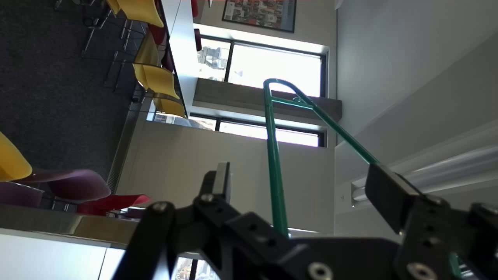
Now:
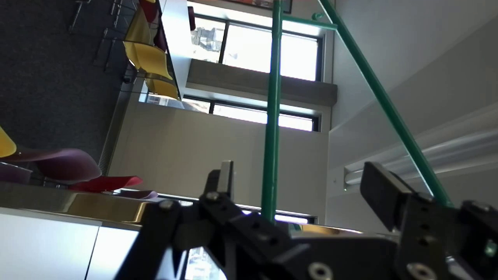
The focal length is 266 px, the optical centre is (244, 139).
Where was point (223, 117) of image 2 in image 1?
[228, 134]
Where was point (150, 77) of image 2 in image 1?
[158, 97]
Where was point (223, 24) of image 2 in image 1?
[228, 44]
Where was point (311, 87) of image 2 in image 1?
[315, 103]
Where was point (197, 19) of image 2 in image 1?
[203, 40]
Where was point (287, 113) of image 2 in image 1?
[293, 129]
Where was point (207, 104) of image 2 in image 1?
[214, 121]
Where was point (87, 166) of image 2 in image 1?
[96, 185]
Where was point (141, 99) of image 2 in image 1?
[148, 118]
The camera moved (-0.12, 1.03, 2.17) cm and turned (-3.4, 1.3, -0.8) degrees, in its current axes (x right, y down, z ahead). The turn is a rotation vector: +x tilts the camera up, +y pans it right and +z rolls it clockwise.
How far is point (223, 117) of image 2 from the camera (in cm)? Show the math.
Same point in image 1: (228, 134)
Lens distortion: small
With the camera's turn undone = (228, 134) rotated by (3.4, -1.3, 0.8) degrees = (222, 118)
Disparity in x = 222 - 223 = -1 px, too small to triangulate
Depth by eye ≈ 368.3 cm
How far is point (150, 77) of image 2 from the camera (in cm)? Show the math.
Same point in image 1: (158, 97)
Lens distortion: small
With the camera's turn undone = (158, 97) rotated by (3.4, -1.3, 0.8) degrees = (151, 79)
Disparity in y = 79 - 77 = 2 px, too small to triangulate
Depth by eye ≈ 281.5 cm
